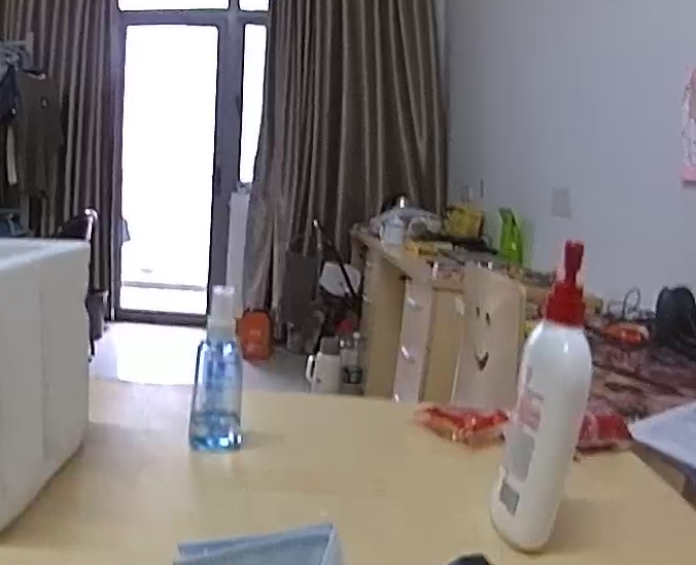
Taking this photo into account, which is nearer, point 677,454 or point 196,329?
point 677,454

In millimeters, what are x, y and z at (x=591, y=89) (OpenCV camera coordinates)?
(836, -647, 1928)

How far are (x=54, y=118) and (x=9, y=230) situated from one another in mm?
726

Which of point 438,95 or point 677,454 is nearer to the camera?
point 677,454

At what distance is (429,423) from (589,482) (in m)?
0.164

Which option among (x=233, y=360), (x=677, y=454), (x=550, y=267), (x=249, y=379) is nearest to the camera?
(x=233, y=360)

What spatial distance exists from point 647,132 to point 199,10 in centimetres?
299.9

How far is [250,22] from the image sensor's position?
12.226 feet

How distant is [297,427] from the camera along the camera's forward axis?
0.553 meters

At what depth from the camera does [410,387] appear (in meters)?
1.958

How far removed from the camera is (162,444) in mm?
478

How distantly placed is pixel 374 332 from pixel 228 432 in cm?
225.9

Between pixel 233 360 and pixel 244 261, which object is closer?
pixel 233 360

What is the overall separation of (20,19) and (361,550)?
4.034 meters

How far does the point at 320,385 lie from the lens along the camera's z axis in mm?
2839

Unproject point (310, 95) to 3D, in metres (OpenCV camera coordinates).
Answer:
(-0.178, -1.104, 3.628)

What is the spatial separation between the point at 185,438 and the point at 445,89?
3577mm

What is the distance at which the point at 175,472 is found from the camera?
432 millimetres

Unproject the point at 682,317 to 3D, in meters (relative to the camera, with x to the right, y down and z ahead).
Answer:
(0.674, 0.041, 1.131)

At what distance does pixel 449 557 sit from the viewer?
0.369 meters

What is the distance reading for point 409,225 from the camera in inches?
115.05

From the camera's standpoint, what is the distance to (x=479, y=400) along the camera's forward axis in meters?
1.143

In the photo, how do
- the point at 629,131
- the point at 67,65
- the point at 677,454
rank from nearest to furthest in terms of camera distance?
the point at 677,454, the point at 629,131, the point at 67,65
